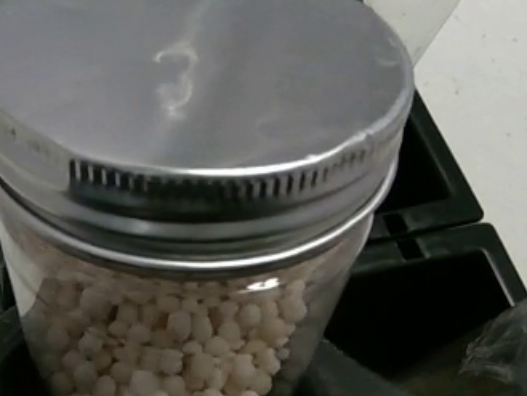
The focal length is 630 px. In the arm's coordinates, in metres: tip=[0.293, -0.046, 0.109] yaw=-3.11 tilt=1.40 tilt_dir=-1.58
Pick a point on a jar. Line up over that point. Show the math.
Jar: pixel (193, 114)
Going straight down, the gripper lands at: (160, 319)
Error right in the picture ≈ -0.010 m, after correcting for the viewing angle (in raw pixels, the point is right of the landing spot)
Error up in the picture ≈ -0.008 m, after correcting for the viewing angle (in raw pixels, the point is above the landing spot)
Picture right, in the arm's axes = (cos(yaw), sin(yaw)) = (cos(-3.11), sin(-3.11)) = (-1.000, -0.032)
Picture up, in the arm's axes = (-sin(yaw), cos(yaw)) = (0.032, -1.000)
Move = error right · picture right + error up · picture up = -0.010 · (-1.000, -0.032) + (-0.008) · (0.032, -1.000) = (0.010, 0.008) m
New position = tip + move = (0.293, -0.046) + (0.010, 0.008) = (0.303, -0.038) m
Length of the move = √(0.010² + 0.008²) = 0.013 m
Lined up before the move (within 0.02 m)? 0.013 < 0.02, so yes
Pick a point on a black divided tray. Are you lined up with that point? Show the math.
Black divided tray: pixel (431, 198)
Going straight down, the gripper lands at: (160, 319)
Error right in the picture ≈ 0.098 m
Error up in the picture ≈ 0.063 m
Picture right, in the arm's axes = (cos(yaw), sin(yaw)) = (cos(-3.11), sin(-3.11)) = (-1.000, -0.032)
Picture up, in the arm's axes = (-sin(yaw), cos(yaw)) = (0.032, -1.000)
Move = error right · picture right + error up · picture up = 0.098 · (-1.000, -0.032) + 0.063 · (0.032, -1.000) = (-0.096, -0.066) m
New position = tip + move = (0.293, -0.046) + (-0.096, -0.066) = (0.197, -0.112) m
Length of the move = √((-0.096)² + (-0.066)²) = 0.116 m
Lined up (within 0.02 m)? 0.116 ≥ 0.02, so no
